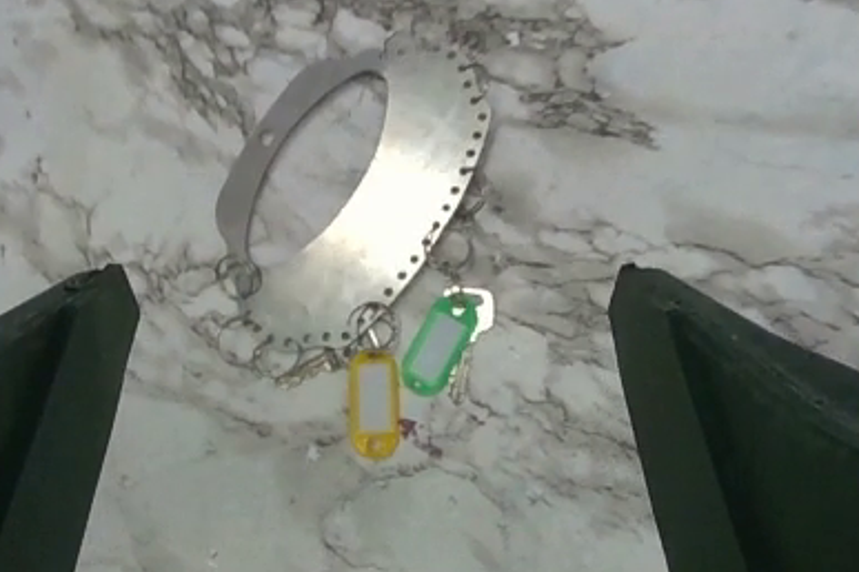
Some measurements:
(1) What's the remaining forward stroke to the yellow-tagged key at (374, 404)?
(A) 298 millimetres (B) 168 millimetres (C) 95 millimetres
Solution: C
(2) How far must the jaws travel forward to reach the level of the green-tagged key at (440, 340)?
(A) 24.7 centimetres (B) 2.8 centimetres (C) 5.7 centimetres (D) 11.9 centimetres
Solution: D
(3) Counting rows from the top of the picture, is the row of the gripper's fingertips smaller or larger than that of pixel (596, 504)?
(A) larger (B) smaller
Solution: B
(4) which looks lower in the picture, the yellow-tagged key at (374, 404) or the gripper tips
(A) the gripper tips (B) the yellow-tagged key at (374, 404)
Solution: B
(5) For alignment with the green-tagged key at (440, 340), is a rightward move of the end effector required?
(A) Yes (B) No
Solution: A
